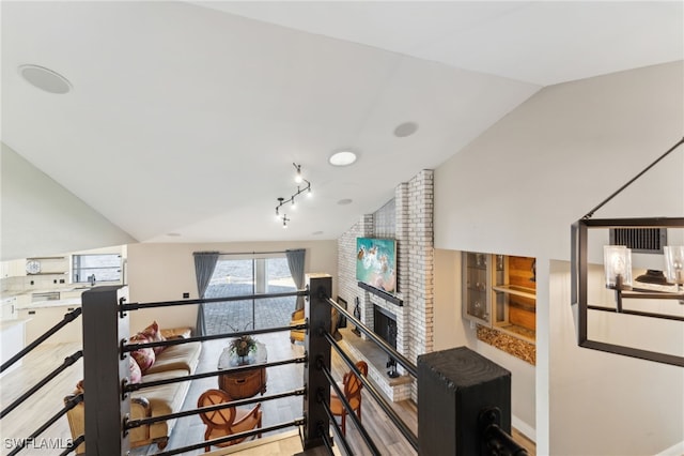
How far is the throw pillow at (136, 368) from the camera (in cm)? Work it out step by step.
Opposite edges: (132, 356), (132, 383)
True span ≈ 33.5 cm
Span in the image = 383 - 356 = 27 px
Focal length ≈ 290 px
Depth = focal length · true span / span in the image = 290 · 33.5 / 27 = 359.8 cm
